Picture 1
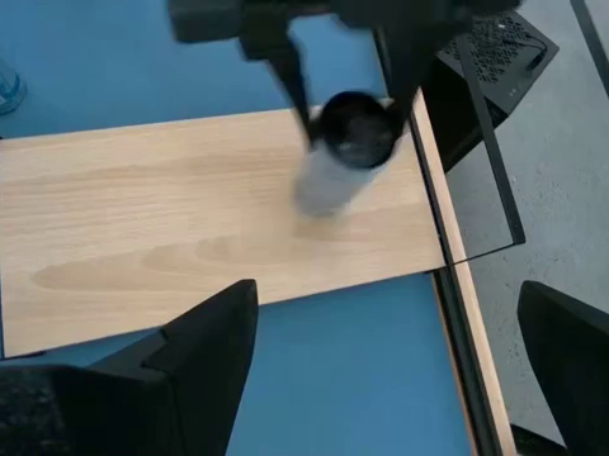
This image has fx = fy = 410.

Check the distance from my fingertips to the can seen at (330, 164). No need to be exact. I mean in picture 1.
About 183 mm

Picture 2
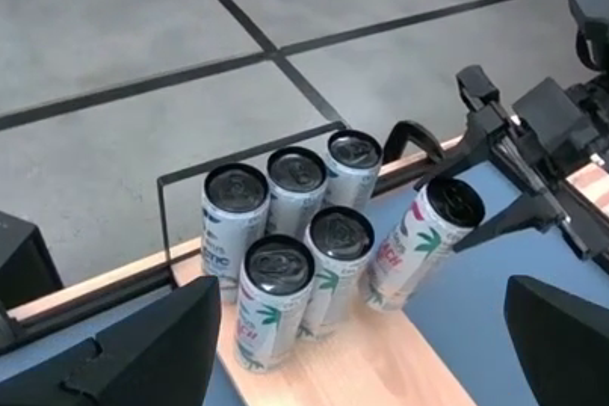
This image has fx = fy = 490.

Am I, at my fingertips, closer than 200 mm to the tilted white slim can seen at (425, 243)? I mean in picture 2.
No

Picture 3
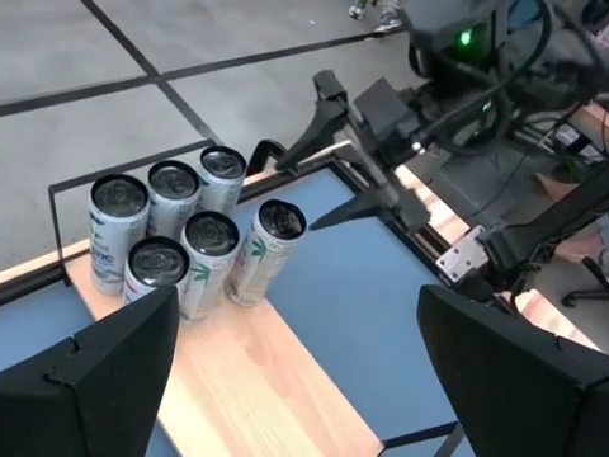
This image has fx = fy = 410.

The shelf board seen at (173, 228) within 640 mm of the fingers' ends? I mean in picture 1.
Yes

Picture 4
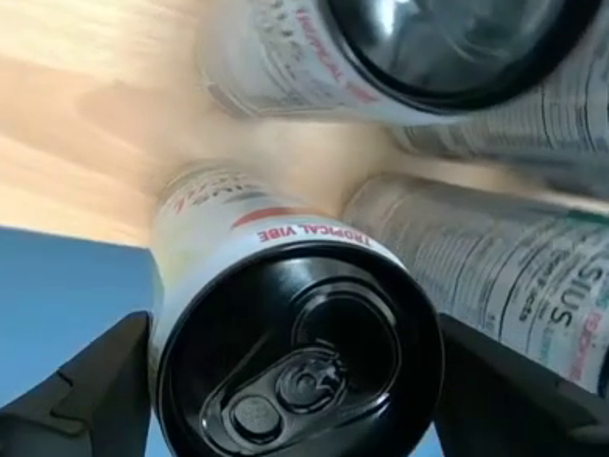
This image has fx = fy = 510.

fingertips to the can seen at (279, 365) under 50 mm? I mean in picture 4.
Yes

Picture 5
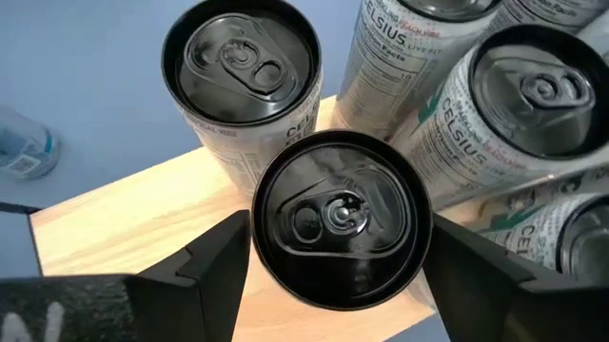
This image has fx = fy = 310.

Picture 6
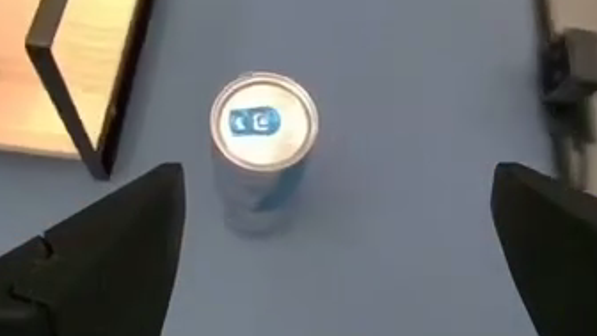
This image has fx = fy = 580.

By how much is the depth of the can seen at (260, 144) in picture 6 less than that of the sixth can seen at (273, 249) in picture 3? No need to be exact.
115 mm

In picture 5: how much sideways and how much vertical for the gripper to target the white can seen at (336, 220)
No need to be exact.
Left by 2 mm / up by 11 mm

